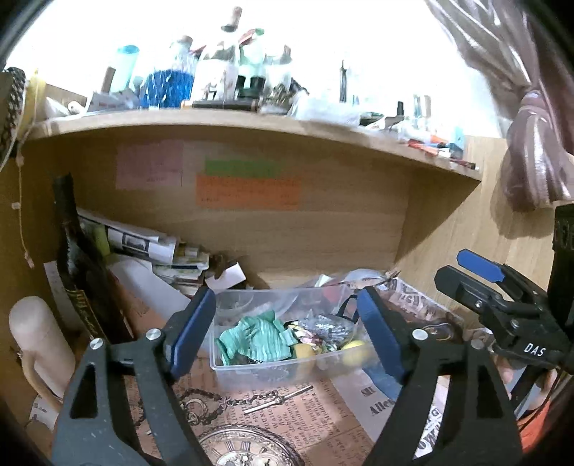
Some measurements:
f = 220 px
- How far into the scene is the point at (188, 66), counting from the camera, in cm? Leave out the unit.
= 18.0
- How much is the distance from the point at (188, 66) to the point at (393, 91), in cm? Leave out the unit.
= 44.2
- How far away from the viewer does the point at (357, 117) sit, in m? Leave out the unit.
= 0.186
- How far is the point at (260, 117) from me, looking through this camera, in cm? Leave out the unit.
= 18.3
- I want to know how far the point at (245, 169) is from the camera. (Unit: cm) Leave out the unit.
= 40.1
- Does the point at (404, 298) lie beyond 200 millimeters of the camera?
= Yes
